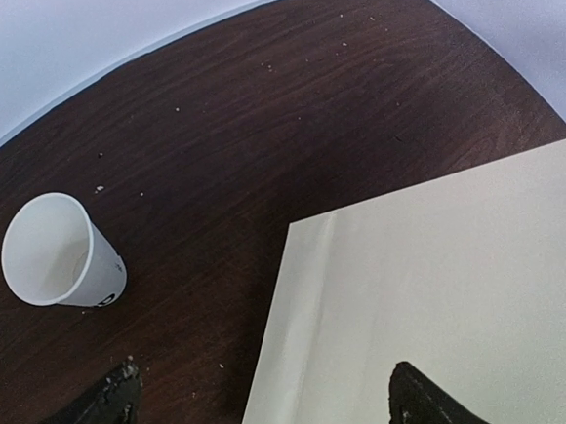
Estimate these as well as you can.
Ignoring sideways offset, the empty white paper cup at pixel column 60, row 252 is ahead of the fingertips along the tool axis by 17 centimeters.
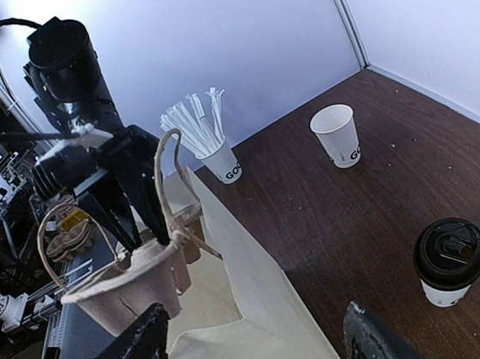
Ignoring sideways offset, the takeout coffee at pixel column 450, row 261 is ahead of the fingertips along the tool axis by 12 centimeters.
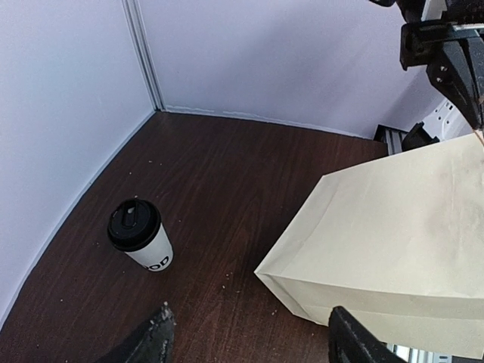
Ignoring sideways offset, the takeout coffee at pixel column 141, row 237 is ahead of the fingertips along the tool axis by 21 centimeters.
